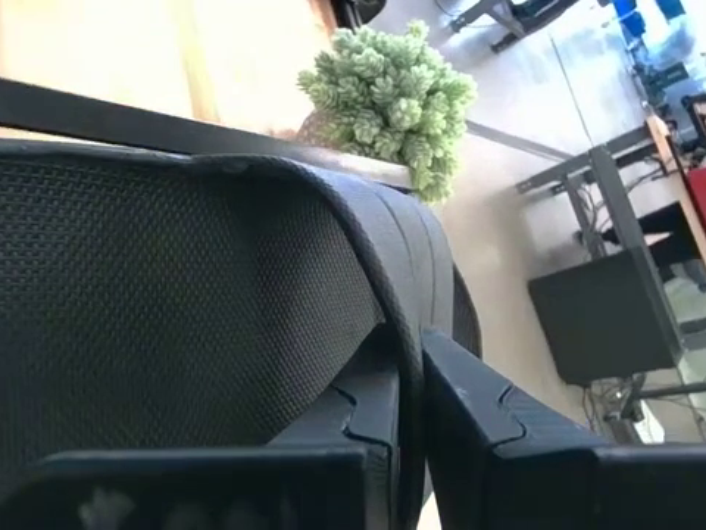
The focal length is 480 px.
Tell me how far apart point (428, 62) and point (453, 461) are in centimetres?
34.3

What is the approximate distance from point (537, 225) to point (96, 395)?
360.5cm

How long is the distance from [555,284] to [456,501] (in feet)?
10.696

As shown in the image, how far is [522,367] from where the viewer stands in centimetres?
272.0

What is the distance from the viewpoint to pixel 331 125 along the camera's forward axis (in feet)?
1.175

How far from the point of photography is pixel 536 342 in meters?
2.923

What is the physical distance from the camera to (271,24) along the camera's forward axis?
1.465 feet

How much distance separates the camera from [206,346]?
4.62 inches

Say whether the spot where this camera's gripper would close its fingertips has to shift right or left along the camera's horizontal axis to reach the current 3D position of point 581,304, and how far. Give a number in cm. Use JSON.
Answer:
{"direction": "right", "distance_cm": 144.0}

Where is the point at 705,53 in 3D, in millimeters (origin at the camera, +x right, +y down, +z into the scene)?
(2940, -1762, 3820)

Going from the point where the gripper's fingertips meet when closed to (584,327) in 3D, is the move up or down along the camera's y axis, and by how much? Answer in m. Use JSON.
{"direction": "down", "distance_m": 0.378}

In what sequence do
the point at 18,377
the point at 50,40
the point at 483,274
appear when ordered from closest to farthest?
the point at 18,377 < the point at 50,40 < the point at 483,274

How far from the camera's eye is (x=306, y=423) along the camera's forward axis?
0.207 ft

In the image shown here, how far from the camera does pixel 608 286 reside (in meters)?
2.875

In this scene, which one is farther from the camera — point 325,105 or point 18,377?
point 325,105

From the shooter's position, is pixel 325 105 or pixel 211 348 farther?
pixel 325 105

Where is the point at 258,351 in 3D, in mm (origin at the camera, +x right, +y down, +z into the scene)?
(-24, 22, 123)

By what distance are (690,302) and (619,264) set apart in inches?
33.56

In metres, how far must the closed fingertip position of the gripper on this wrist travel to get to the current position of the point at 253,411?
0.048

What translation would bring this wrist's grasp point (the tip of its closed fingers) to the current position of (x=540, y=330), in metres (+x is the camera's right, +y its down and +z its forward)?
(1.192, 0.401, 2.914)

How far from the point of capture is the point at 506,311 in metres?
2.764

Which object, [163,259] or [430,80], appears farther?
[430,80]

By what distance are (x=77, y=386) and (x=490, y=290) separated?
271.7cm

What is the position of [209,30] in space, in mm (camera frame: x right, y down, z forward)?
(-116, -190, 389)

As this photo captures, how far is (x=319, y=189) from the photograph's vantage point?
0.095 meters

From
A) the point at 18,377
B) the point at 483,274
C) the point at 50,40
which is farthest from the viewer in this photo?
the point at 483,274

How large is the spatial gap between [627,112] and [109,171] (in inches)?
202.65
